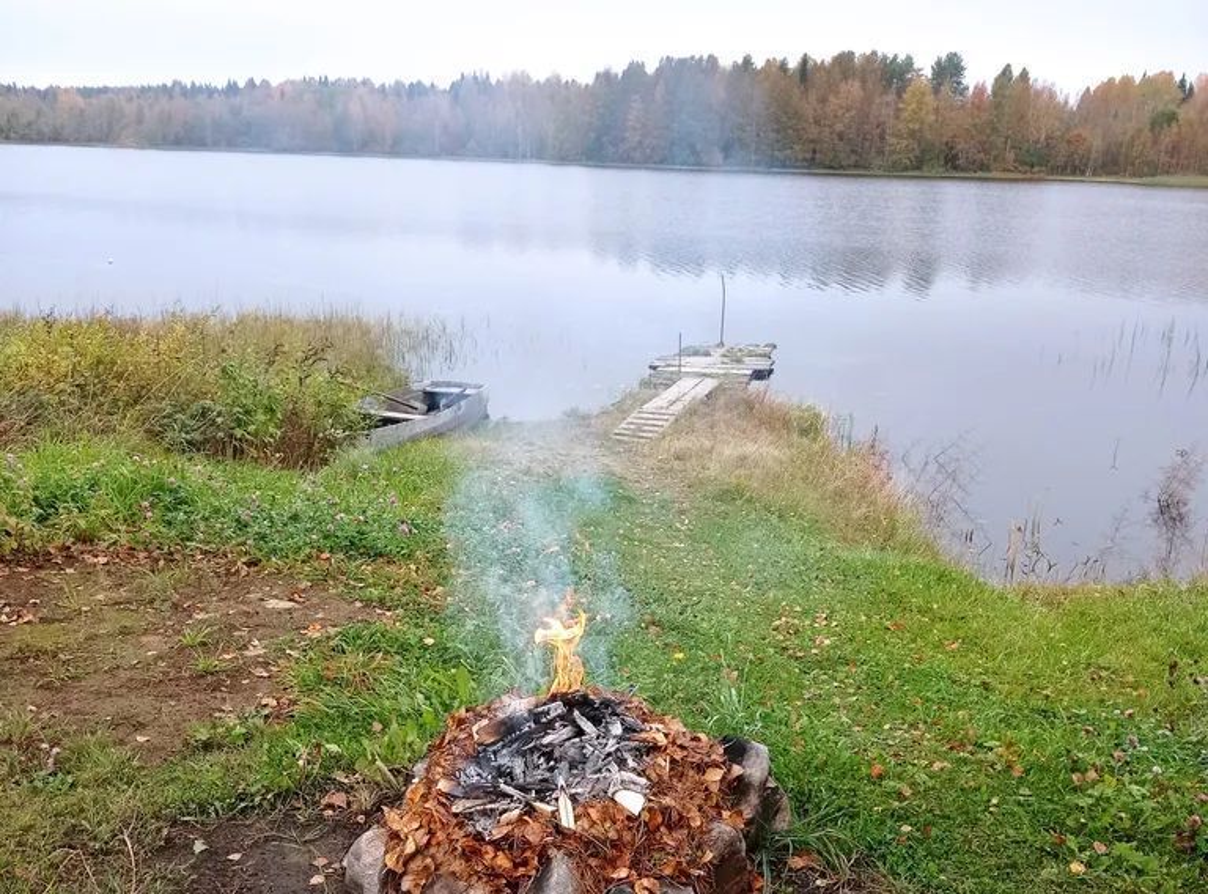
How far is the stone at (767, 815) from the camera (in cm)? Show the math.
Edge pixels: (779, 783), (751, 850)
Actual size ≈ 28.8 cm
Apparent size = sqrt((779 - 751)^2 + (850 - 783)^2) = 73 px
Focal length ≈ 980 px
Depth = focal length * actual size / apparent size = 980 * 28.8 / 73 = 386.6 cm
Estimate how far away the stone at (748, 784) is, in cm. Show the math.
Edge pixels: (738, 737), (757, 816)
Actual size ≈ 32.0 cm
Apparent size = sqrt((757 - 738)^2 + (816 - 737)^2) = 81 px
Depth = focal length * actual size / apparent size = 980 * 32.0 / 81 = 387.2 cm
